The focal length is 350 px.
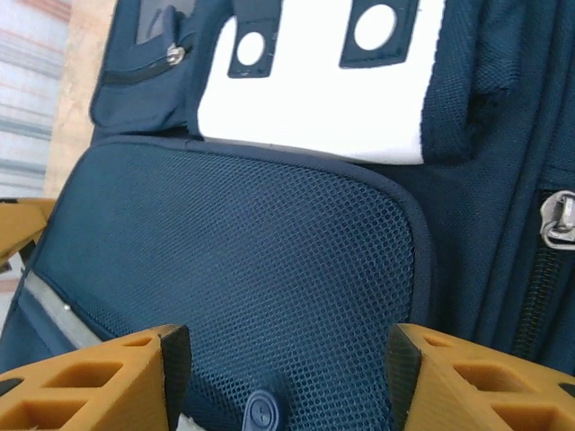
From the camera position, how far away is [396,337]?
88 mm

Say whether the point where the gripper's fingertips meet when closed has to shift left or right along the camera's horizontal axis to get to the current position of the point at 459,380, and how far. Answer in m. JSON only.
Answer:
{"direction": "right", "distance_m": 0.030}

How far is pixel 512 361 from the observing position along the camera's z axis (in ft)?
0.231

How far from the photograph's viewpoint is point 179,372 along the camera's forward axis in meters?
0.088

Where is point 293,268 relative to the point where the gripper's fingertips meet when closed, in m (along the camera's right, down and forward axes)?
(0.001, -0.015, 0.042)

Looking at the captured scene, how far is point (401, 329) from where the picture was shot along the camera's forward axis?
86 millimetres

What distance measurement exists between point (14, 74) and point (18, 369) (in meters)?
0.735

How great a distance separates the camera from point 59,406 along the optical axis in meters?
0.059

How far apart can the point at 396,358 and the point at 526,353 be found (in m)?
0.059

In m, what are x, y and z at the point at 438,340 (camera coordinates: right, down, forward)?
(0.035, 0.029, 0.081)

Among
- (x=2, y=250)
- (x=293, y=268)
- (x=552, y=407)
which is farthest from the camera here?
(x=2, y=250)

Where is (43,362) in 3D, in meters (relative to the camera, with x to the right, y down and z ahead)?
(-0.050, 0.030, 0.070)

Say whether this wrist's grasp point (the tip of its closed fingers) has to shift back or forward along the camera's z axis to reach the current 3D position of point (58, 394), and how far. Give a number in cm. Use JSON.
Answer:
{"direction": "back", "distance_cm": 3.4}

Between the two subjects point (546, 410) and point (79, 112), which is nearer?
point (546, 410)

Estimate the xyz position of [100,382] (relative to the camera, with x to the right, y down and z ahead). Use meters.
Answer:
(-0.040, 0.036, 0.074)

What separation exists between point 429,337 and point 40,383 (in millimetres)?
80

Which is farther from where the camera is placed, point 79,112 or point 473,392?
point 79,112

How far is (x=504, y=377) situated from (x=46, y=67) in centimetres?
80.2

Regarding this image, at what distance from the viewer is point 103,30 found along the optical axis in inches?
19.41

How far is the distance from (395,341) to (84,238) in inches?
8.43

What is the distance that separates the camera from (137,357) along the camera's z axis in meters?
0.072

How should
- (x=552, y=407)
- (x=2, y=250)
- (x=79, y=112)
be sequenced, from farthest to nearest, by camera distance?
1. (x=79, y=112)
2. (x=2, y=250)
3. (x=552, y=407)

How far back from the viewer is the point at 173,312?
0.545 feet

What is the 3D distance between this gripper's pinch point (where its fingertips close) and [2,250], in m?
0.276

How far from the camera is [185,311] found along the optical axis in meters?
0.162

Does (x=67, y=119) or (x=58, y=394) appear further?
(x=67, y=119)
